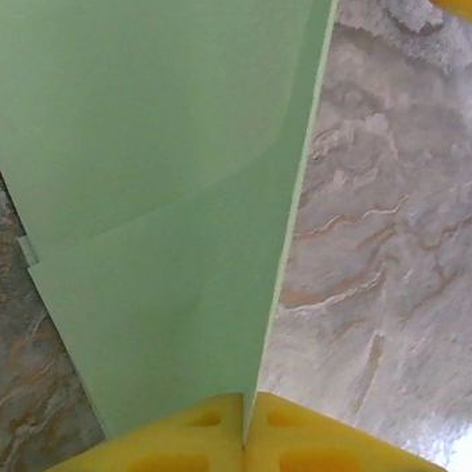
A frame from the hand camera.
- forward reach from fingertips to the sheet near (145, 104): 38 millimetres
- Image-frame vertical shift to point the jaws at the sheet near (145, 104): up
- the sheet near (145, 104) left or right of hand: left
